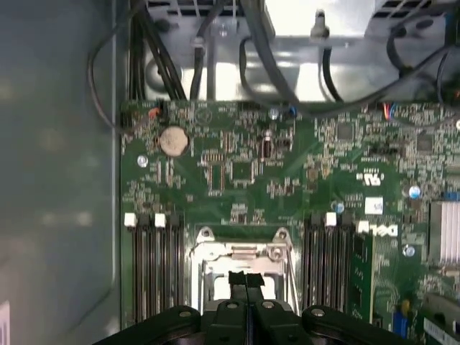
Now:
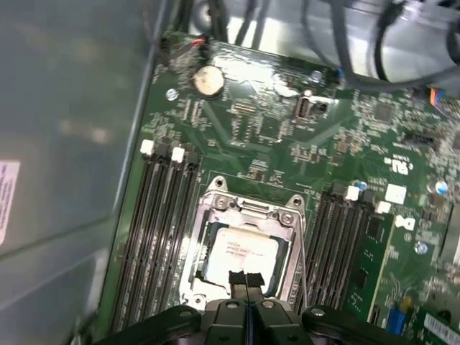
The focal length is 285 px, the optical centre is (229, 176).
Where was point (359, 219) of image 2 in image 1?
[344, 238]
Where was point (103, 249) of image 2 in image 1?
[113, 317]
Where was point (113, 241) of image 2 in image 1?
[120, 309]
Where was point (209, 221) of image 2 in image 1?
[204, 273]
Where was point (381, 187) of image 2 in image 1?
[358, 203]
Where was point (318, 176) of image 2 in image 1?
[297, 206]
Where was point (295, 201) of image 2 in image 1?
[280, 234]
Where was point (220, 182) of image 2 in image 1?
[206, 232]
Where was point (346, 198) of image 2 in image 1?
[326, 224]
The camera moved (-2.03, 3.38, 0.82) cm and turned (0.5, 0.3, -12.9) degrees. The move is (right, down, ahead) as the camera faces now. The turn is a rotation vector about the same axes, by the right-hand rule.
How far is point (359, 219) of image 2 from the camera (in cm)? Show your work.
Match in image 1: (344, 238)
Lens distortion: small
With the camera's turn undone = (344, 238) rotated by (-0.5, -0.3, 12.9) degrees = (326, 264)
Disparity in y = 264 - 219 = 45 px
Pixels from centre = 264 - 176 = 88 px
Depth = (focal length * move down - pixels from centre * move ahead) / disparity = (285 * 3.38 - 88 * 0.82) / 45 = (963.3 - 72.16) / 45 = 891.14 / 45 = 19.8 cm
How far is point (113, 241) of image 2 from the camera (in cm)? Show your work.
Match in image 1: (120, 309)
Lens distortion: small
With the camera's turn undone = (120, 309) rotated by (-0.5, -0.3, 12.9) degrees = (90, 284)
Disparity in y = 284 - 241 = 43 px
Pixels from centre = 284 - 176 = 108 px
Depth = (focal length * move down - pixels from centre * move ahead) / disparity = (285 * 3.38 - 108 * 0.82) / 43 = (963.3 - 88.56) / 43 = 874.74 / 43 = 20.3 cm
